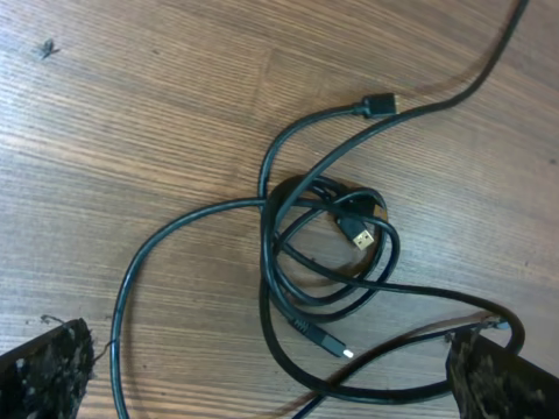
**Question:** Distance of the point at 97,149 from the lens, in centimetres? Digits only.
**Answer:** 20.8

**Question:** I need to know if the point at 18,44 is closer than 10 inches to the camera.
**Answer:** yes

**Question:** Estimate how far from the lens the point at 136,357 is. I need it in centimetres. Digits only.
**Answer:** 23.6

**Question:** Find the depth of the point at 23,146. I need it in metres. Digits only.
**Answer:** 0.197

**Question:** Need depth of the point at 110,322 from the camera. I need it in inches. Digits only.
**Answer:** 8.9

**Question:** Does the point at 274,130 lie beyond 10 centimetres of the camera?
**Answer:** yes

